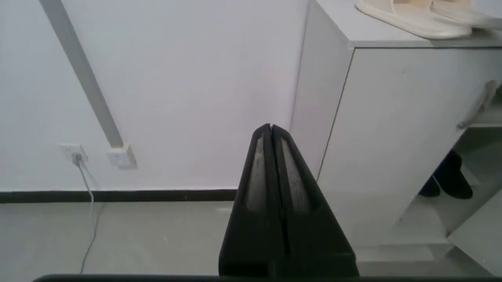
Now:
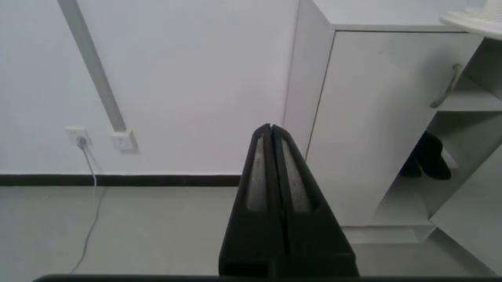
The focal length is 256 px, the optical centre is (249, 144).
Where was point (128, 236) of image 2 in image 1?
[127, 256]
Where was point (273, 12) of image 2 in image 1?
[279, 21]
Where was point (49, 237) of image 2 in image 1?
[44, 259]
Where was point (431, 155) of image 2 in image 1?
[450, 171]
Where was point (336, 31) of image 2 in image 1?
[355, 48]
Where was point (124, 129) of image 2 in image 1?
[121, 145]
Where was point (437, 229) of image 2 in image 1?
[455, 247]
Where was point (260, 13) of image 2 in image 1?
[264, 23]
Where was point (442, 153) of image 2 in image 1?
[462, 171]
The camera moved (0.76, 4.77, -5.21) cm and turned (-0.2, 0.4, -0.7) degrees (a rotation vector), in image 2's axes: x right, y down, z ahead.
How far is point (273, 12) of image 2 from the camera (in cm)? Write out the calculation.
In image 1: (279, 21)
Lens distortion: small
With the camera's turn undone = (279, 21) rotated by (0.2, -0.4, 0.7) degrees = (279, 20)
Parallax in y = 20 - 12 = 8 px, too small to triangulate
Depth by eye ~ 65.8 cm
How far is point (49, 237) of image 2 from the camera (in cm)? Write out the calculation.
In image 1: (44, 259)
Lens distortion: small
With the camera's turn undone = (44, 259) rotated by (0.2, -0.4, 0.7) degrees = (40, 256)
Parallax in y = 256 - 237 = 19 px
Pixels from centre = 256 - 144 = 112 px
Depth = (focal length * move down - pixels from centre * move ahead) / parallax = (256 * 4.77 - 112 * (-5.21)) / 19 = (1221.12 - (-583.52)) / 19 = 1804.64 / 19 = 95.0 cm
